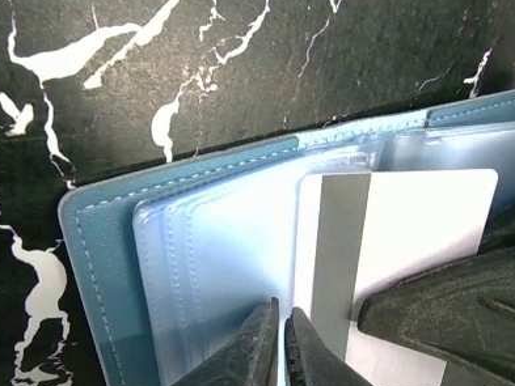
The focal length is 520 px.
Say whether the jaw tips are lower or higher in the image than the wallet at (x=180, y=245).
In the image, the jaw tips appear lower than the wallet at (x=180, y=245).
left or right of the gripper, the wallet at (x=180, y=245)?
From what I can see, left.
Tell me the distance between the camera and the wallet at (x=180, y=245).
It's roughly 11.9 cm from the lens.
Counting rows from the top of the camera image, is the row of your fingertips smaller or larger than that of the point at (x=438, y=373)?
The row number is smaller for the fingertips.
